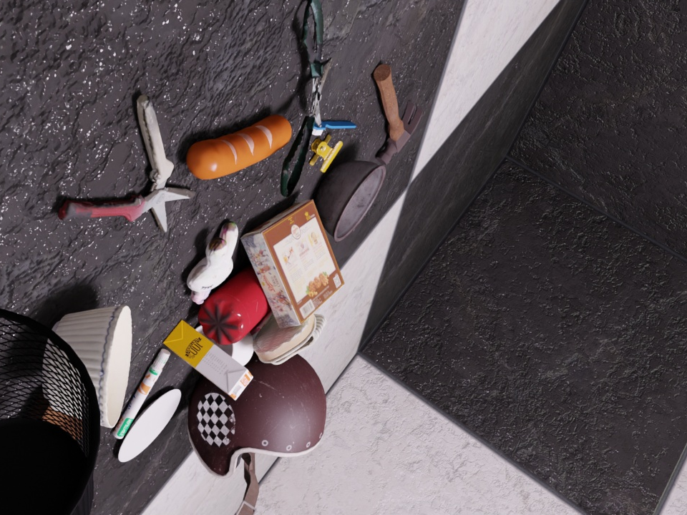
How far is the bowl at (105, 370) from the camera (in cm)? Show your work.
Edge pixels: (62, 317), (116, 424)
Physical size ≈ 11.3 cm
Size in the image = √((116 − 62)² + (424 − 317)²) = 120 px
Focal length ≈ 660 px
Depth = focal length × physical size / size in the image = 660 × 11.3 / 120 = 62.2 cm
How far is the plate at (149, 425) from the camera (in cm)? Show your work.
Edge pixels: (179, 389), (118, 460)
Physical size ≈ 14.4 cm
Size in the image = √((179 − 118)² + (460 − 389)²) = 94 px
Depth = focal length × physical size / size in the image = 660 × 14.4 / 94 = 101.1 cm
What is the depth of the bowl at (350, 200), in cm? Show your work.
Edge pixels: (380, 162), (334, 240)
Physical size ≈ 15.0 cm
Size in the image = √((380 − 334)² + (240 − 162)²) = 91 px
Depth = focal length × physical size / size in the image = 660 × 15.0 / 91 = 108.8 cm
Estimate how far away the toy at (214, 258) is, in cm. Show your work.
Edge pixels: (238, 227), (191, 300)
Physical size ≈ 10.9 cm
Size in the image = √((238 − 191)² + (300 − 227)²) = 87 px
Depth = focal length × physical size / size in the image = 660 × 10.9 / 87 = 82.7 cm
